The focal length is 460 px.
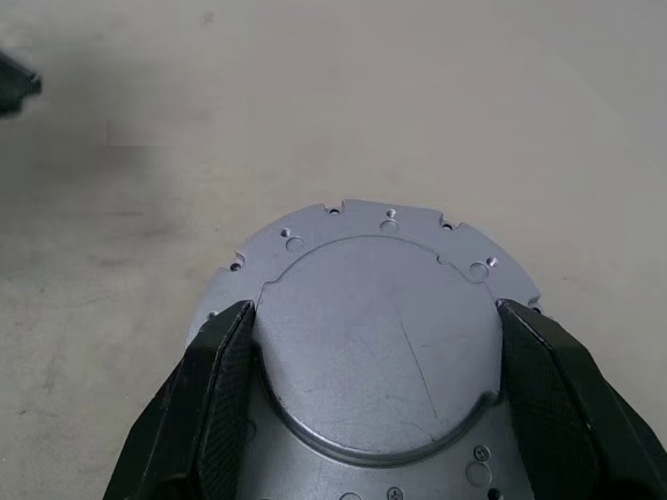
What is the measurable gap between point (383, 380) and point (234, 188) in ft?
0.337

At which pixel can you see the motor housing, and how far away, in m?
[364, 233], 0.114 m

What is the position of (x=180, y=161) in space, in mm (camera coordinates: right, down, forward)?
(-58, -34, 172)

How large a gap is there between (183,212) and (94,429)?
0.245 feet

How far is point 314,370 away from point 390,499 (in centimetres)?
2.7

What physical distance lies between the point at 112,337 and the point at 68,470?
37mm

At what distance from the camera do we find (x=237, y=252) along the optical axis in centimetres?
11.2

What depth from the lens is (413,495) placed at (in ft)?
0.268

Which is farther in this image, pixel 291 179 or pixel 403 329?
pixel 291 179

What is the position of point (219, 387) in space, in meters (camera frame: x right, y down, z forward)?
(-0.018, 0.022, 0.072)

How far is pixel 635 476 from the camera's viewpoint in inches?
2.40

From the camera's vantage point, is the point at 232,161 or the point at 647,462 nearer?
the point at 647,462

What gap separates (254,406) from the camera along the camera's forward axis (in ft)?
0.302

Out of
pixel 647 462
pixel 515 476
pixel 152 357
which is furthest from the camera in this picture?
pixel 152 357

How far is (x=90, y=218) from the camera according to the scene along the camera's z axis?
155 mm

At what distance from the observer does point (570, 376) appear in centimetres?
7.3

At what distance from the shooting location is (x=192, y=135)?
0.591 feet

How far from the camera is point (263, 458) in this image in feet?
0.281
